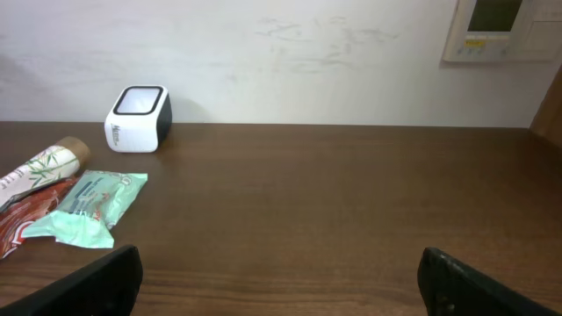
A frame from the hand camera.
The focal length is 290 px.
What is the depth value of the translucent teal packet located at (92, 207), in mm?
315 mm
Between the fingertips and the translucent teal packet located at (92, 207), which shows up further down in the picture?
the fingertips
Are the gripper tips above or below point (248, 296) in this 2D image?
above
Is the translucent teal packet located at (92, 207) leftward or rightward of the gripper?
left
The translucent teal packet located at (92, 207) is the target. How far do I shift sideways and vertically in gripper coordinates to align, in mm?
left by 208 mm, then down by 111 mm
